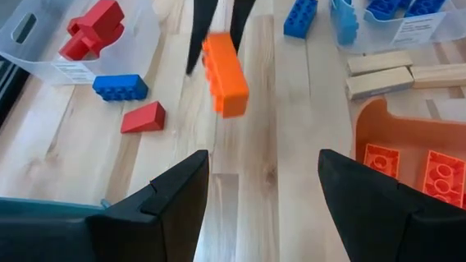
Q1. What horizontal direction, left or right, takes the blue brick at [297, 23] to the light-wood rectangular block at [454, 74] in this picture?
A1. right

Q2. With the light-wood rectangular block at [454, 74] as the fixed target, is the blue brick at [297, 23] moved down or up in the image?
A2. down

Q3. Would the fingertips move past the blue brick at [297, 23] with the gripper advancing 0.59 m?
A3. yes

